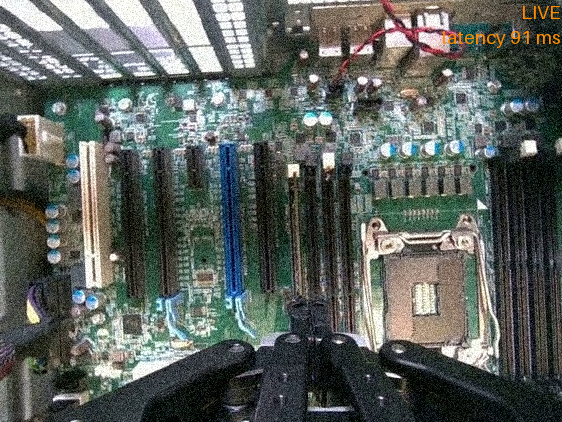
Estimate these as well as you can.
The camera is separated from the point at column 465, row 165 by 21.1 centimeters.
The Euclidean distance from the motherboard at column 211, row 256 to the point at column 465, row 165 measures 16.6 centimeters.
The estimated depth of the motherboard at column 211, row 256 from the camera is 21.4 centimeters.
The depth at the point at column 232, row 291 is 20.3 centimeters.
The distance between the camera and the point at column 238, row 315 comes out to 19.8 centimeters.
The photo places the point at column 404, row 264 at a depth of 21.0 centimeters.
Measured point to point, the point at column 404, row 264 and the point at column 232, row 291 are 10.5 centimeters apart.
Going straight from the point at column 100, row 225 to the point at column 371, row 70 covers 18.7 centimeters.
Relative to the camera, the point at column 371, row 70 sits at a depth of 21.1 centimeters.
